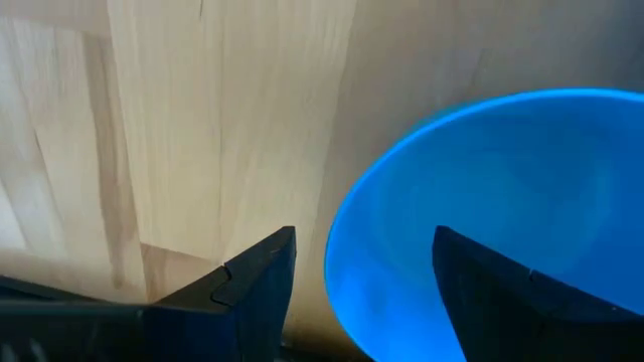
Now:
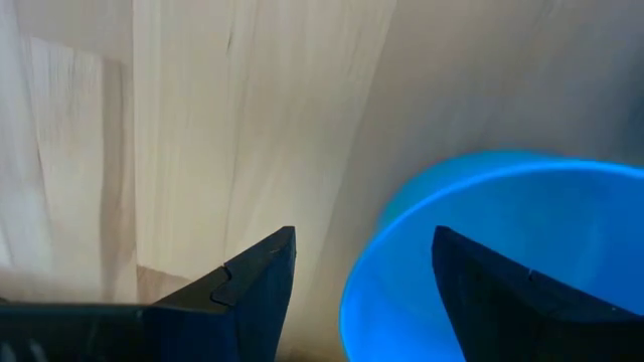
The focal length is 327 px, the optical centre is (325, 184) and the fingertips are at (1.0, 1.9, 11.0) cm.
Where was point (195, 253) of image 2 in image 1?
[194, 229]
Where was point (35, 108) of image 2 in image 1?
[27, 91]
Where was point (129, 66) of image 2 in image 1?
[108, 39]
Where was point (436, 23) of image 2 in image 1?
out of view
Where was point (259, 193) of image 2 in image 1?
[247, 164]
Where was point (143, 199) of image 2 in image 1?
[138, 177]
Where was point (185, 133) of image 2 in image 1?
[170, 107]
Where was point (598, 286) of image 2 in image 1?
[603, 237]
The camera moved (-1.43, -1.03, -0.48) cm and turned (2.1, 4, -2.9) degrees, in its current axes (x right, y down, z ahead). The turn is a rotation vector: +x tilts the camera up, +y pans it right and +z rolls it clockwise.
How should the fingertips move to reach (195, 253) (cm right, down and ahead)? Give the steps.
In image 1: (194, 229)
Lens distortion: small
Without the rotation = (194, 229) rotated by (-2.1, -4, 2.9) degrees = (163, 235)
Shift in x = 163 − 195 = -32 px
Pixels from centre = 163 − 325 = -162 px
Depth = (focal length × move right − pixels from centre × move ahead) / shift = (327 × (-1.43) − (-162) × (-0.48)) / (-32) = (-467.61 − 77.76) / (-32) = -545.37 / (-32) = 17.0 cm
Right of the camera = (x − centre x) × depth / focal length = (195 − 325) × 17.0 / 327 = -6.8 cm
Down from the camera = (y − centre y) × depth / focal length = (253 − 184) × 17.0 / 327 = 3.6 cm
From the fingertips = (right, down, depth) − fingertips = (-6.8, 3.6, 17.0) − (1.0, 1.9, 11.0) = (-7.8, 1.7, 6.0) cm
Would the fingertips close on that exact spot? no
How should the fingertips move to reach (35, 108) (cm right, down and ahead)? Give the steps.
In image 1: (27, 91)
Lens distortion: small
Without the rotation = (27, 91) rotated by (-2.1, -4, 2.9) degrees = (-9, 82)
Shift in x = -9 − 35 = -44 px
Pixels from centre = -9 − 325 = -334 px
Depth = (focal length × move right − pixels from centre × move ahead) / shift = (327 × (-1.43) − (-334) × (-0.48)) / (-44) = (-467.61 − 160.32) / (-44) = -627.93 / (-44) = 14.3 cm
Right of the camera = (x − centre x) × depth / focal length = (35 − 325) × 14.3 / 327 = -12.7 cm
Down from the camera = (y − centre y) × depth / focal length = (108 − 184) × 14.3 / 327 = -3.3 cm
From the fingertips = (right, down, depth) − fingertips = (-12.7, -3.3, 14.3) − (1.0, 1.9, 11.0) = (-13.7, -5.2, 3.3) cm
Would the fingertips close on that exact spot? no
